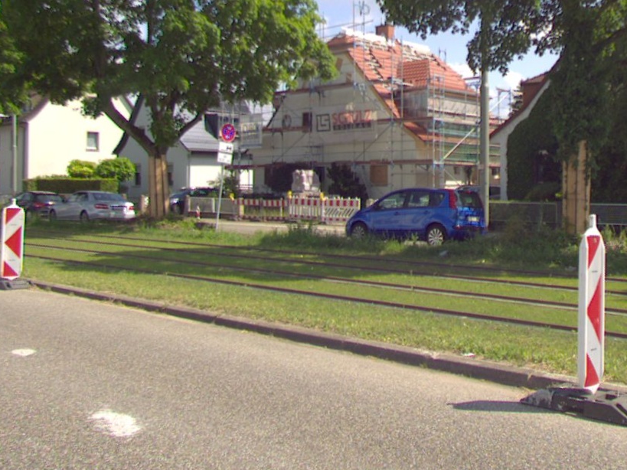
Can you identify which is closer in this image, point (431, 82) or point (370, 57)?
point (431, 82)

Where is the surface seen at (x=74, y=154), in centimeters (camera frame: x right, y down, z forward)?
(-1955, -662, 6532)

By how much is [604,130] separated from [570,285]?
5.46 m

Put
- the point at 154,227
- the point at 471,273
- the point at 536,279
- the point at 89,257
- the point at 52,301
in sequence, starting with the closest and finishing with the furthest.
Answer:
the point at 52,301 → the point at 536,279 → the point at 471,273 → the point at 89,257 → the point at 154,227

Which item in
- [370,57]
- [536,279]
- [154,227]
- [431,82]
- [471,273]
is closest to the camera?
[536,279]

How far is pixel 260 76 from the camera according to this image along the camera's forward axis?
34.7 metres

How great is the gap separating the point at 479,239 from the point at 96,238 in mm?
13005

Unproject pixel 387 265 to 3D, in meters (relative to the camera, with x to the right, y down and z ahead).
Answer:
(1.53, 0.59, 15.60)

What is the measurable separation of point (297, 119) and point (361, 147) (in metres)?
5.32

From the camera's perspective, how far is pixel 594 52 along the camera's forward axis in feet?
52.1

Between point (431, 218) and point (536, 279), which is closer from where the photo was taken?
point (536, 279)

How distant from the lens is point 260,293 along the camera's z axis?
1121cm

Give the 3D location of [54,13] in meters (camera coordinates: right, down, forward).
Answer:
(-8.66, -7.30, 26.30)

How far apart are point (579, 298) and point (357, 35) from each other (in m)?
34.2

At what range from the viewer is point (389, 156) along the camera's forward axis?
37942 millimetres

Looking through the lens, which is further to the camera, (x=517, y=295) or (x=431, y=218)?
(x=431, y=218)

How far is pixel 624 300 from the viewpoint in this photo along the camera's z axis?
10.1 m

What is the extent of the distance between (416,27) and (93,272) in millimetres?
9834

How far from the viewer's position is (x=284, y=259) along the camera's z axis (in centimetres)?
1692

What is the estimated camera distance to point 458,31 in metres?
18.7

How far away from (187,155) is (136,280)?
38.7 m

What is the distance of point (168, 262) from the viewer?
53.7 ft

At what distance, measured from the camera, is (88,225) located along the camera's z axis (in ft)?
92.1
